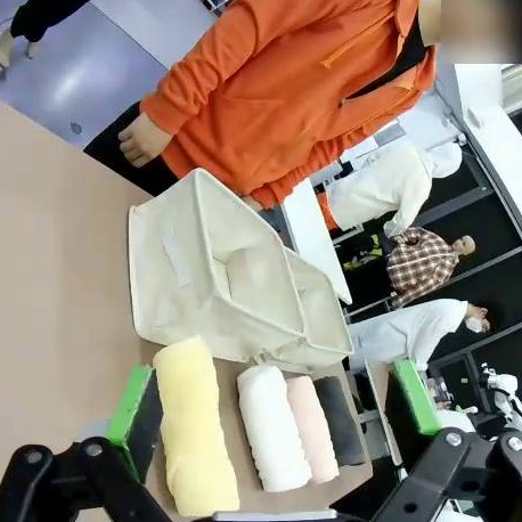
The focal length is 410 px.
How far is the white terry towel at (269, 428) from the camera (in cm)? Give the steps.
Actual span ≈ 7.7 cm
Edge pixels: (248, 435), (294, 421)
Apparent span = √((294 − 248)² + (435 − 421)²) = 48 px
Distance from the camera = focal length × actual span ÷ apparent span = 410 × 7.7 ÷ 48 = 65.8 cm
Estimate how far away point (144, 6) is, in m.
2.945
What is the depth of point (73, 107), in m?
1.863
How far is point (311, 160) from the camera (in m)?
0.891
